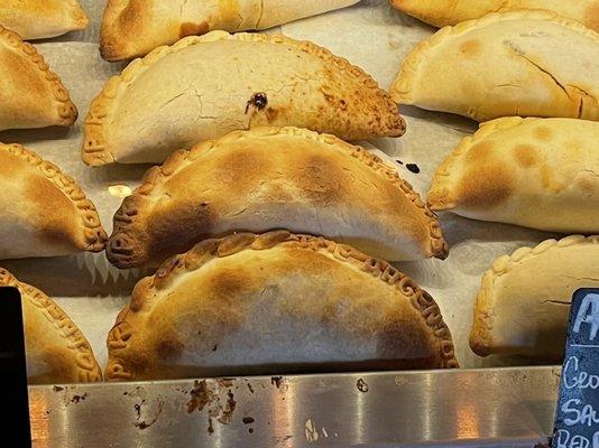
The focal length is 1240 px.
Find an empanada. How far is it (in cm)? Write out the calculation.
Position in the image: (274, 315)
Endpoints: (119, 318), (439, 311)
Size in the image = sqrt((439 - 119)**2 + (318 - 311)**2) = 320 px
Physical size ~ 14.0 cm
Depth = focal length * physical size / size in the image = 1240 * 14.0 / 320 = 54.2 cm
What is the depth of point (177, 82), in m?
0.648
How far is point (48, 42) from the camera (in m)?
0.700
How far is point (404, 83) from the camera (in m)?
0.701
